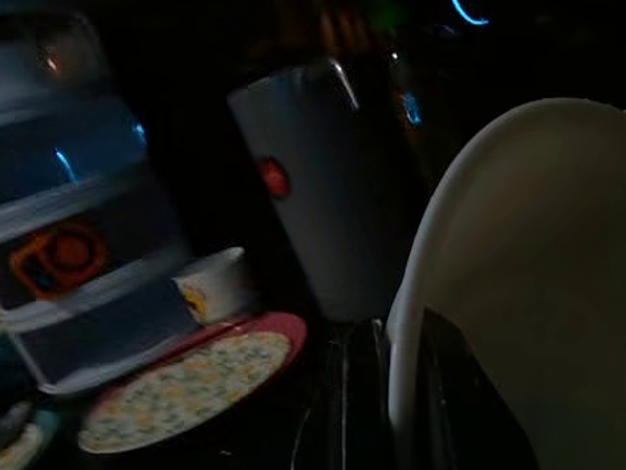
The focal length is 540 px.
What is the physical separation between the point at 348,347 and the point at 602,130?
0.085 meters

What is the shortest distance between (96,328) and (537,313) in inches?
23.26

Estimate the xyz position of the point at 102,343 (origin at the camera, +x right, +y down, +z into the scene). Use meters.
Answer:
(-0.240, 0.125, 0.631)

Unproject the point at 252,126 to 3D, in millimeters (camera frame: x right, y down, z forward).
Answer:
(-56, -101, 513)

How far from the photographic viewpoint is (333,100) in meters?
0.506

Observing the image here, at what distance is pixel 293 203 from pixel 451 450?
0.456 m

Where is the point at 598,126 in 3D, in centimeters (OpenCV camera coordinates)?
(6.7, -2.5, 12.1)

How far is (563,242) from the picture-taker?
0.435 feet

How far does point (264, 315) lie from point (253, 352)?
3.10 inches

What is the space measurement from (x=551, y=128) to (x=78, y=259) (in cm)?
60.1

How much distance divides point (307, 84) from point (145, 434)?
1.081ft

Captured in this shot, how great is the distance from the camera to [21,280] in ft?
2.001

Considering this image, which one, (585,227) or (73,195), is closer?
(585,227)

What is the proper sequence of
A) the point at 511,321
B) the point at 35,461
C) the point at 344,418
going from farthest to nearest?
the point at 35,461
the point at 511,321
the point at 344,418

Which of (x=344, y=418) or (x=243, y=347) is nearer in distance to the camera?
(x=344, y=418)

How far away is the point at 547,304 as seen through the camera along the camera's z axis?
0.424 ft

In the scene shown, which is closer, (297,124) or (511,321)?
(511,321)

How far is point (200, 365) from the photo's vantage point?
523mm

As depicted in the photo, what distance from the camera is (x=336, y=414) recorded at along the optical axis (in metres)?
0.073

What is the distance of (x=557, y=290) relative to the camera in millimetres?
131

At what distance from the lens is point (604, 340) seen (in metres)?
0.136

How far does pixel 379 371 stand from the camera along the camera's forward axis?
0.080 metres

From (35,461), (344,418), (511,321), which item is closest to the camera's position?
(344,418)
